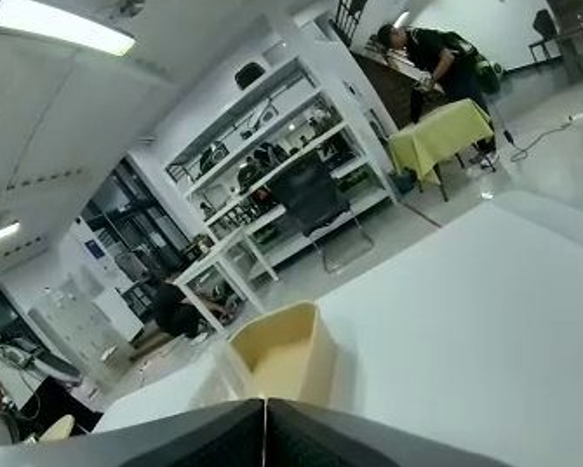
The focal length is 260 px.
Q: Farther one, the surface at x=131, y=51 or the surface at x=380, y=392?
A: The surface at x=131, y=51.
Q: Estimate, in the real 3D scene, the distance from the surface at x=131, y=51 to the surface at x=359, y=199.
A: 9.9 feet.
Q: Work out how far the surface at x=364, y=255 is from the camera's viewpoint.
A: 7.5 feet.
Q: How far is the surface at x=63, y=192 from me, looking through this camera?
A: 11.0 feet.
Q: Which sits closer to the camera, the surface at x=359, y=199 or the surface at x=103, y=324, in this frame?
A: The surface at x=359, y=199.
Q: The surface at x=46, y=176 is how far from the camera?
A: 9.1 feet.
